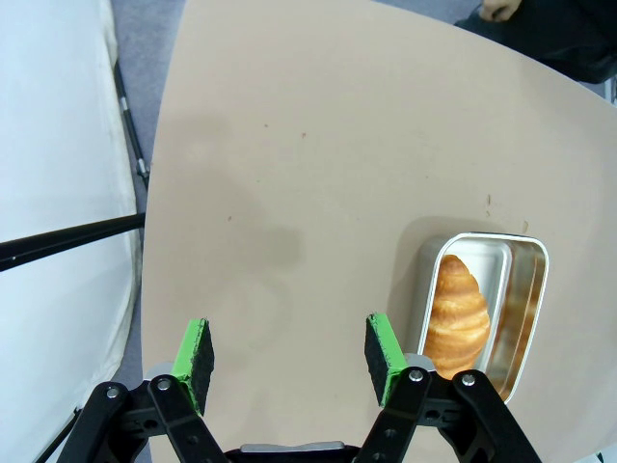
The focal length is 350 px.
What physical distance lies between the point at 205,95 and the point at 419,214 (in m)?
0.223

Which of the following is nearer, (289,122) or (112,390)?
(112,390)

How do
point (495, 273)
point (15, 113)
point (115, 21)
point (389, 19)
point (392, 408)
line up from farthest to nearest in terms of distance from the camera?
point (115, 21) → point (15, 113) → point (495, 273) → point (389, 19) → point (392, 408)

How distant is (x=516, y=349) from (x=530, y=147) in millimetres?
214

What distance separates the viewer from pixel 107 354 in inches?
50.37

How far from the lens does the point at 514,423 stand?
0.238 ft

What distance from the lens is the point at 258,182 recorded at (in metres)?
0.300

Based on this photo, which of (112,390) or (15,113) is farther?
(15,113)

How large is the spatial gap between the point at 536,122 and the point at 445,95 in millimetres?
118

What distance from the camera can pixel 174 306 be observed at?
31.2 centimetres

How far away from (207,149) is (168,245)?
94 mm

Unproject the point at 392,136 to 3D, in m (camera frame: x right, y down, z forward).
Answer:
(0.083, -0.093, 0.301)

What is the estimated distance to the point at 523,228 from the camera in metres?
0.321

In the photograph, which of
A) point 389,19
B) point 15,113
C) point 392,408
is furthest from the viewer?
point 15,113

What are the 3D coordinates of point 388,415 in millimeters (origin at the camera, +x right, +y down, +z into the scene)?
(23, 45, 80)

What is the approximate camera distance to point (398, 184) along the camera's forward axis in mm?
307

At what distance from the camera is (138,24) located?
119.2cm

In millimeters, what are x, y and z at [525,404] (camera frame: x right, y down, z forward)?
(294, 217, 355)

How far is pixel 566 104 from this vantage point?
30.5 cm

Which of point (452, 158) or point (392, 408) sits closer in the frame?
point (392, 408)

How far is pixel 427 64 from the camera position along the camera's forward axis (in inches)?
11.55

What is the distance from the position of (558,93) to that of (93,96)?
1.348 meters

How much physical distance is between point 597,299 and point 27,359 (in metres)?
1.319
